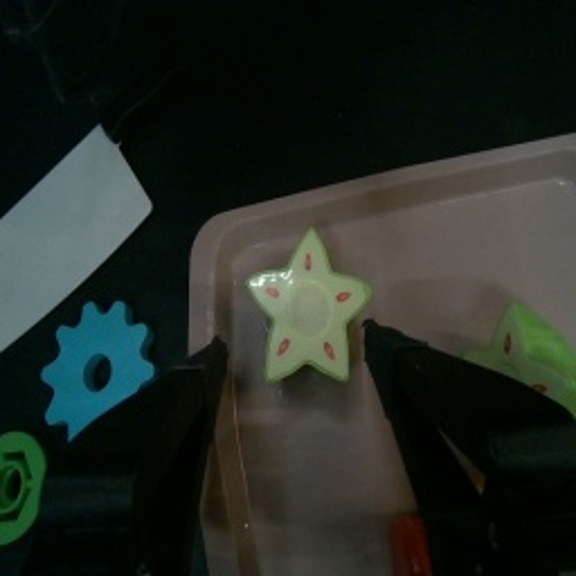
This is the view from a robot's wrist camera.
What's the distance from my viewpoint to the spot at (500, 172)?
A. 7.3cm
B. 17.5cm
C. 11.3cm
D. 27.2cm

B.

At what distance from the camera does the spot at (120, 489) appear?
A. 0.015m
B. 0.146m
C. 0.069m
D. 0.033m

C.

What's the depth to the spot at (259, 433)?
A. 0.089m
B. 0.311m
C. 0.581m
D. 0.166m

D.

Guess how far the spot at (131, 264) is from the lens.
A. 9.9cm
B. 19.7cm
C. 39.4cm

B.

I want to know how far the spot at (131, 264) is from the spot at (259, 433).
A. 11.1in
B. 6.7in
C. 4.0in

C.

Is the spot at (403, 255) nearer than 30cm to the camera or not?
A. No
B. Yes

B.

